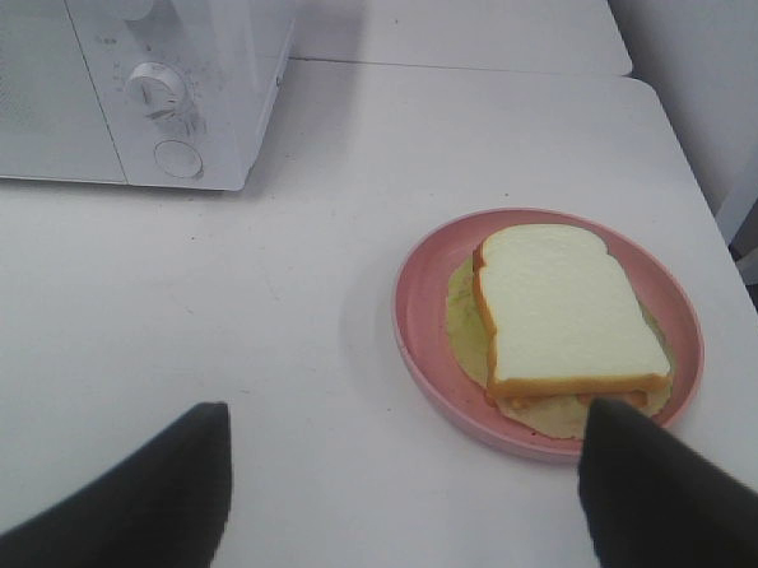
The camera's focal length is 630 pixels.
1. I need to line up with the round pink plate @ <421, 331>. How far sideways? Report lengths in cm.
Right: 1.6 centimetres
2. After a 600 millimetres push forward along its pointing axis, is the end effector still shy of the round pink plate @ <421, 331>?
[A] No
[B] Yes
A
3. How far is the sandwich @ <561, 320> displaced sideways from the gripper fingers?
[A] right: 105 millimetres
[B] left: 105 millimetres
A
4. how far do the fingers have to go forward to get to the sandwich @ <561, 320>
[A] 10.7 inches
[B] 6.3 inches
A
